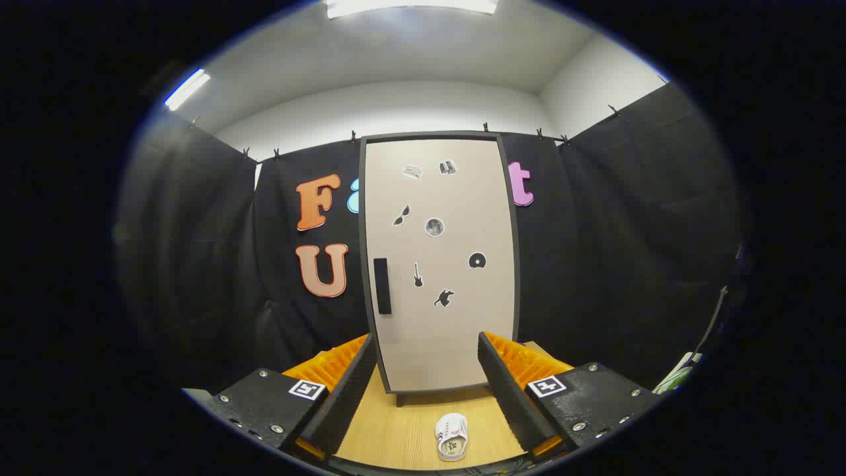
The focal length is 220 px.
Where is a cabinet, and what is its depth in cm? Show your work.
Pixel: (440, 264)
Opposite edges: (367, 266), (515, 258)
Size in pixels = √((515 - 367)² + (266 - 258)²) = 148 px
Actual size ≈ 34.4 cm
Depth = focal length × actual size / size in pixels = 220 × 34.4 / 148 = 51.1 cm
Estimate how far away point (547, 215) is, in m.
1.124
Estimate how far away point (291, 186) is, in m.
1.045
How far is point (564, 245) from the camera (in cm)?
111.8
